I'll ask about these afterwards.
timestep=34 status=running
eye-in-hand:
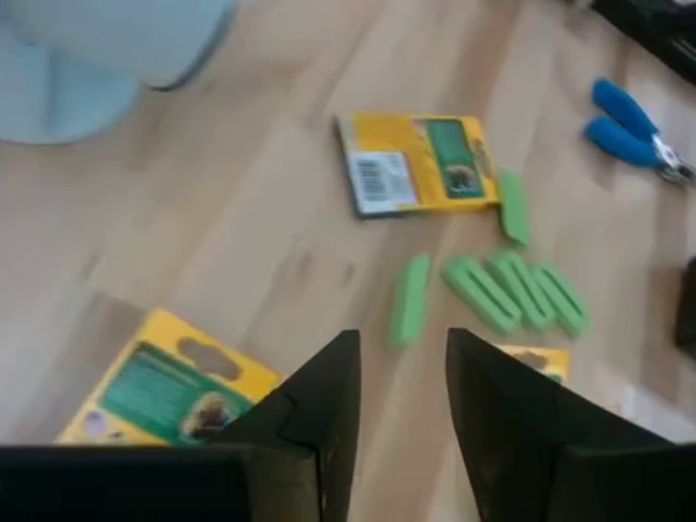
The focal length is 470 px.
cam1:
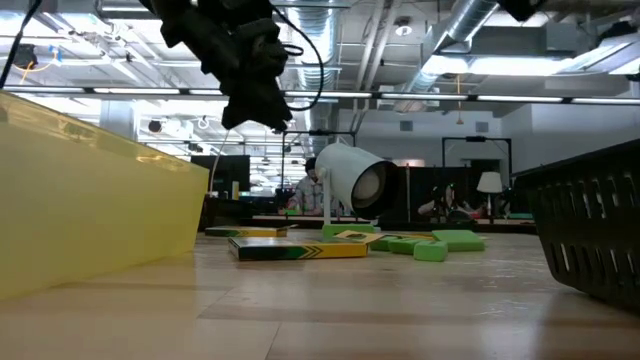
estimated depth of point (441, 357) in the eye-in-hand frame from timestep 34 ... 28.6 centimetres.
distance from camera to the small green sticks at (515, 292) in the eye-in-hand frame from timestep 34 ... 30.9 centimetres.
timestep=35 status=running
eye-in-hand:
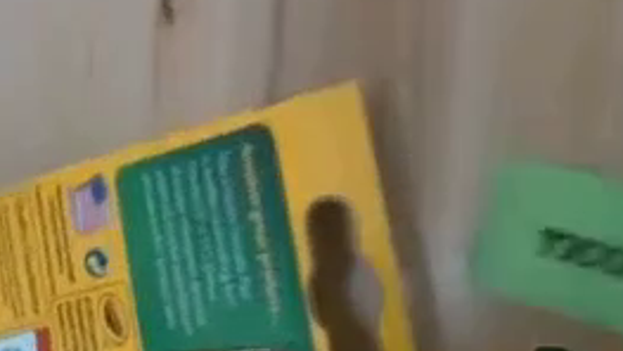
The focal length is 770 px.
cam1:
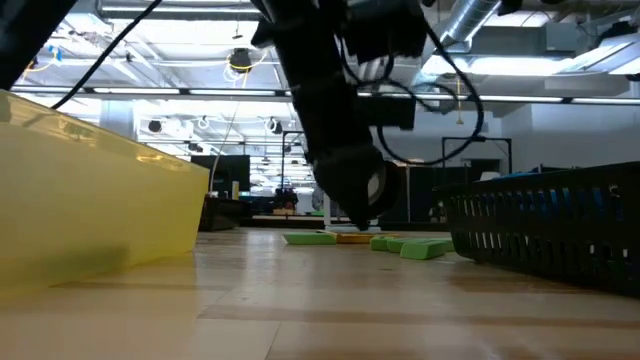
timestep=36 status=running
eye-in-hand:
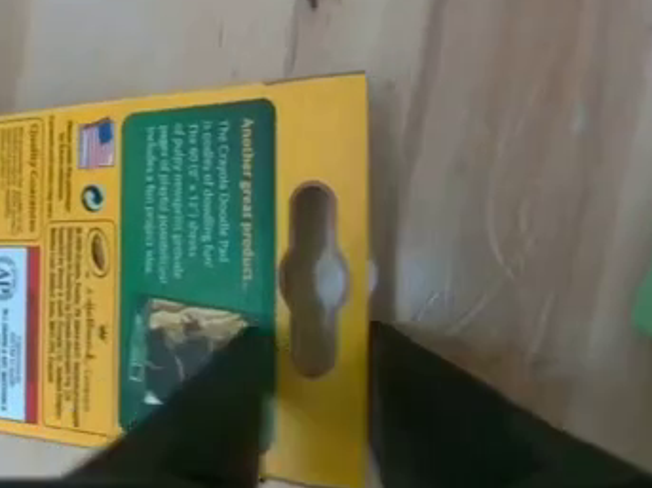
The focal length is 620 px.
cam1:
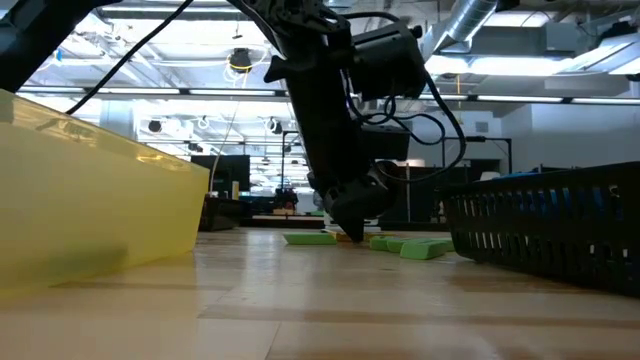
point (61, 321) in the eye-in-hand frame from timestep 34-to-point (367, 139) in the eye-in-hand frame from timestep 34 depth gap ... 8.4 centimetres.
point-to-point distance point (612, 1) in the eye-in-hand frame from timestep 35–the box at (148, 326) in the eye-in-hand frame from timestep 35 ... 9.7 centimetres.
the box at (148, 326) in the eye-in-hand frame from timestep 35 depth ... 14.1 centimetres.
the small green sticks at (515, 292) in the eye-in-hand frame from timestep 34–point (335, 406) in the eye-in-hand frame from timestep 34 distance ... 26.7 centimetres.
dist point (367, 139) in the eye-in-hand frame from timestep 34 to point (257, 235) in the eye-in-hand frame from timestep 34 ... 9.8 centimetres.
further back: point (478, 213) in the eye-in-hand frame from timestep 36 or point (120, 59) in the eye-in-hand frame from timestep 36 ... Point (120, 59) in the eye-in-hand frame from timestep 36.
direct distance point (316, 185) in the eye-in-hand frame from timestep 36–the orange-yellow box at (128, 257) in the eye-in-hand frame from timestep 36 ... 3.9 centimetres.
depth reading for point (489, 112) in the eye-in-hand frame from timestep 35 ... 12.9 centimetres.
